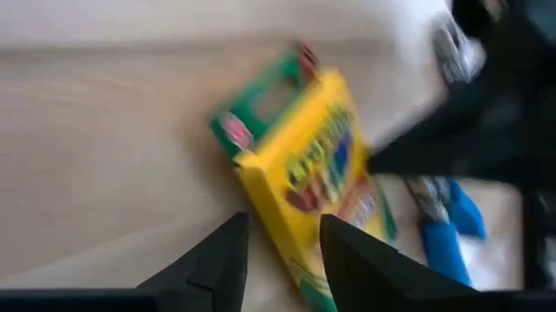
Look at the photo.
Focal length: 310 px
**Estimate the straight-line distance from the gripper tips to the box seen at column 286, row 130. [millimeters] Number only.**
34

